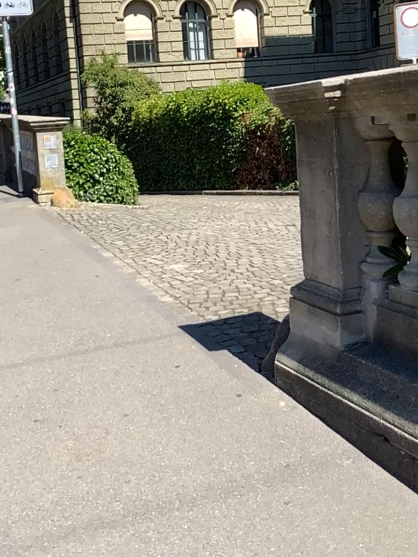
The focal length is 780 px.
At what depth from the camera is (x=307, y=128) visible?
335 centimetres

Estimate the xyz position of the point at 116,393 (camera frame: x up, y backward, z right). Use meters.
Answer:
(-0.53, -3.66, -0.43)

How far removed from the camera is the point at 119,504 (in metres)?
2.73

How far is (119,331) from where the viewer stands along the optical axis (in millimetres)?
4435

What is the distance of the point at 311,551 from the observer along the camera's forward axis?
2450 mm

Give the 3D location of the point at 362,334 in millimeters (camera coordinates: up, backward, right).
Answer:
(-223, -3245, 618)

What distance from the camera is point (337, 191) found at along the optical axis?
3251mm

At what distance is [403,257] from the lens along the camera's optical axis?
124 inches

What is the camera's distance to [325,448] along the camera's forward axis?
3.06m

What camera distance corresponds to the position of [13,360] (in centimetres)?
418

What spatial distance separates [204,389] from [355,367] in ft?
2.56

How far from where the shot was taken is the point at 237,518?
263 cm

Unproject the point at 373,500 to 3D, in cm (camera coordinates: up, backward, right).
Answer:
(-73, -271, 54)
